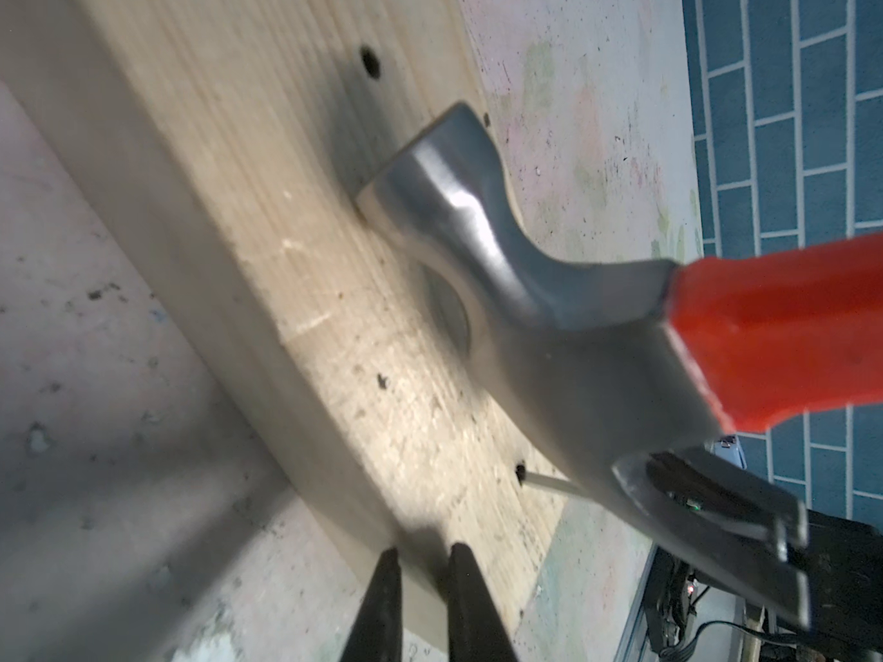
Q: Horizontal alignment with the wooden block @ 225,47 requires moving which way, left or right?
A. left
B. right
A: A
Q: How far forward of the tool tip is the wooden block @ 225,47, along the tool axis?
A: 0.009 meters.
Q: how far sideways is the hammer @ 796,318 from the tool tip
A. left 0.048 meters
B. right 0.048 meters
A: B
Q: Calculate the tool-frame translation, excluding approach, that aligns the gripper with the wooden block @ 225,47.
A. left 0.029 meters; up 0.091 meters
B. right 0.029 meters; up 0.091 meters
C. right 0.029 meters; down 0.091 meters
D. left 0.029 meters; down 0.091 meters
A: A
